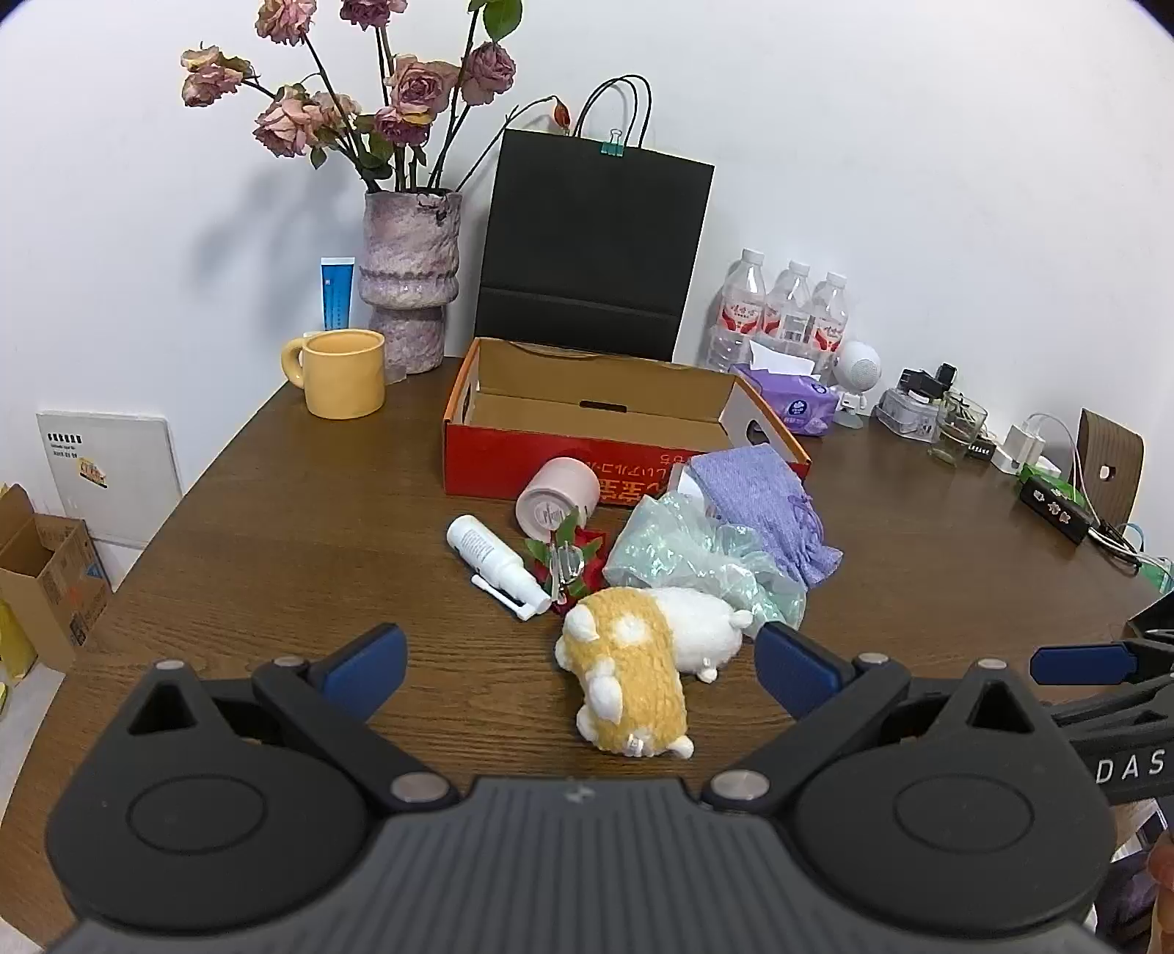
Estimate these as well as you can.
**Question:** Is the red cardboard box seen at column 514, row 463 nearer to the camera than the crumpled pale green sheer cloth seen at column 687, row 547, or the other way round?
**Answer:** crumpled pale green sheer cloth

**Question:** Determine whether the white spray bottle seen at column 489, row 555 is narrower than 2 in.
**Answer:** yes

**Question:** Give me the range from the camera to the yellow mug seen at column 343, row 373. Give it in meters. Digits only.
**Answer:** 0.534

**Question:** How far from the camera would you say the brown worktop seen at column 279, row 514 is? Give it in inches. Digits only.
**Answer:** 16.1

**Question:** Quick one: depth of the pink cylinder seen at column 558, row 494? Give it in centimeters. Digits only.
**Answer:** 40.9

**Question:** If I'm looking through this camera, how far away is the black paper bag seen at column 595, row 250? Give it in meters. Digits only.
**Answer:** 0.614

